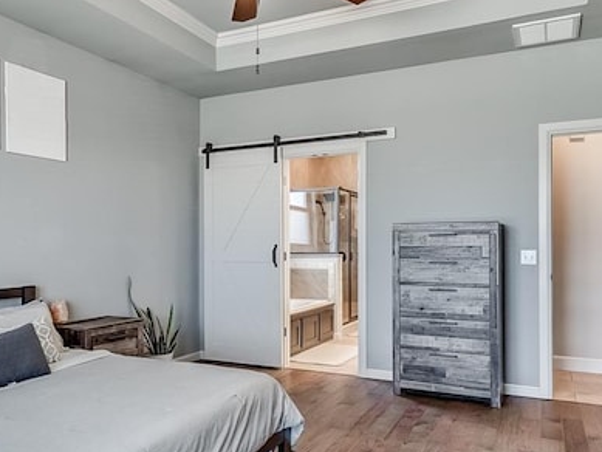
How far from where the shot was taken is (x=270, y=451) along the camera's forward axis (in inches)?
106

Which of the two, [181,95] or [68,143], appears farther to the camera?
[181,95]

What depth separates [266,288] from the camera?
16.6ft

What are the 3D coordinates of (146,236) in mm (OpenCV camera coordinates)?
(-1398, 93, 4720)

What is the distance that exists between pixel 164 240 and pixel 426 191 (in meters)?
2.46

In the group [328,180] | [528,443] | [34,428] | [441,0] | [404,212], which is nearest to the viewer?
[34,428]

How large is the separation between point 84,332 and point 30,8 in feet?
6.91

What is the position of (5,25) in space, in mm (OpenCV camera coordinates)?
(-1940, -1316, 3471)

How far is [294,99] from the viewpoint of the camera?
498 cm

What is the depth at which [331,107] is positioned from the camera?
4.81 m

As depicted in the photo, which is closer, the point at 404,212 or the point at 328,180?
the point at 404,212

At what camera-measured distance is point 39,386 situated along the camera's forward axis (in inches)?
96.2

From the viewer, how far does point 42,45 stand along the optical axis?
373 cm

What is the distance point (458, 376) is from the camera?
12.6 feet

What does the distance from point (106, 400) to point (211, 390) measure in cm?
45

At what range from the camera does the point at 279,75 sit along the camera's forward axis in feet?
15.3

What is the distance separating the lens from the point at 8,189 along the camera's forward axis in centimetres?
349

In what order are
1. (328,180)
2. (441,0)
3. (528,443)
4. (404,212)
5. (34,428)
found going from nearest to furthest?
(34,428), (528,443), (441,0), (404,212), (328,180)

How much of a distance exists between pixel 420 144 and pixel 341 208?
10.4 feet

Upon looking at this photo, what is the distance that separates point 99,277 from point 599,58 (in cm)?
420

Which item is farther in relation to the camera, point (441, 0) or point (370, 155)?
point (370, 155)

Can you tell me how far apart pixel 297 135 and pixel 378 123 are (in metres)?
0.80
